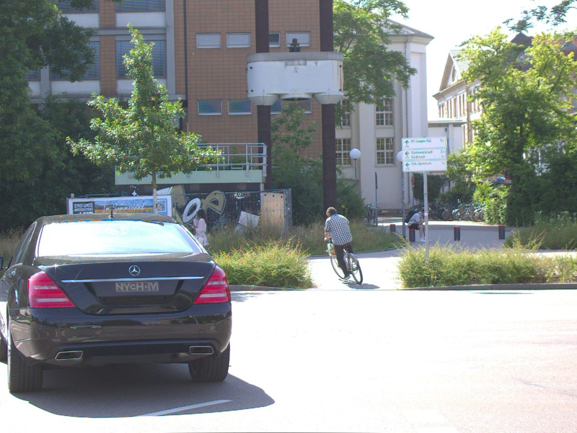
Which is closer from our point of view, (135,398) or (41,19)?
(135,398)

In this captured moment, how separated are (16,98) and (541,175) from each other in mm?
30952

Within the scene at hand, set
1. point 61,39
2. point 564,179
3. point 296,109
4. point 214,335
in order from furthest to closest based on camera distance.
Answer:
1. point 564,179
2. point 296,109
3. point 61,39
4. point 214,335

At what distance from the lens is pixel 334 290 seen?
27.6 metres

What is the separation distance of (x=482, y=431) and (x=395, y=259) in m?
26.7

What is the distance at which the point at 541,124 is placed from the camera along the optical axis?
215 ft

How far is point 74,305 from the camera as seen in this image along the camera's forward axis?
9.23m

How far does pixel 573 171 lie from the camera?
194ft

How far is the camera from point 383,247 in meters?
39.4

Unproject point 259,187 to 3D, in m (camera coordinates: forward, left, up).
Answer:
(39.70, 0.93, 0.91)

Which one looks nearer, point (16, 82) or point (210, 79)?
point (16, 82)

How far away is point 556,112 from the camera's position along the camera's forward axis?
215 feet

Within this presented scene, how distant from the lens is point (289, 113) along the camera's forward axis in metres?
54.9

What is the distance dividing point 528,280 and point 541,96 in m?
37.9

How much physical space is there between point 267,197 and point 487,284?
13.2 meters

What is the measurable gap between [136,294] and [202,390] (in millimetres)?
1369

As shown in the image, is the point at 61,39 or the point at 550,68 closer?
the point at 61,39

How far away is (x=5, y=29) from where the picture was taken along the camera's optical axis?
40.8 metres

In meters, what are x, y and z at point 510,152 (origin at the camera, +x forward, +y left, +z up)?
(65.78, -11.75, 3.39)

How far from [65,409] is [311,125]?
191ft

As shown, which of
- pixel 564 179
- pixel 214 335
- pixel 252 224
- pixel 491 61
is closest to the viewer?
pixel 214 335

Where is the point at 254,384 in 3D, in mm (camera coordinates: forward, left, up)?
(10810, 302, -1456)

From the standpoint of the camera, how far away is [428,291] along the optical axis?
2722cm
